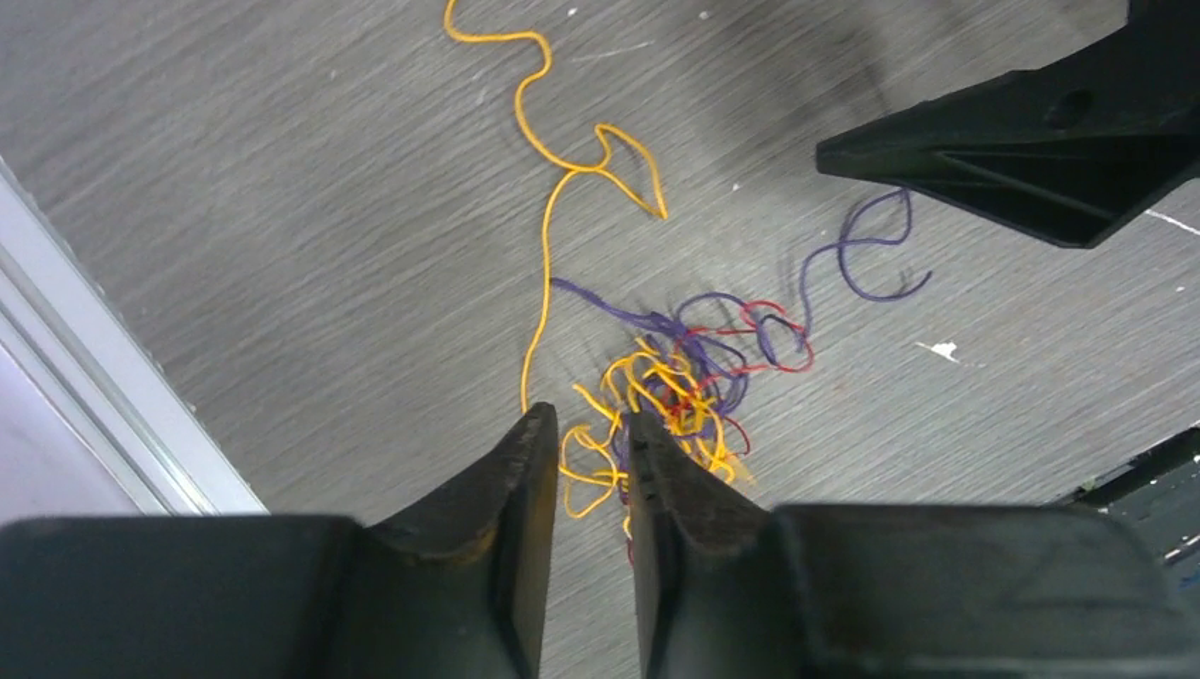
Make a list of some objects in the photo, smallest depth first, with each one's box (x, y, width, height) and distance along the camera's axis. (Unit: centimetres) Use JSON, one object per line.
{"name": "purple string", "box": [550, 188, 383, 283], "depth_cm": 28.8}
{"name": "yellow string", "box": [559, 338, 195, 180], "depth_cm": 29.2}

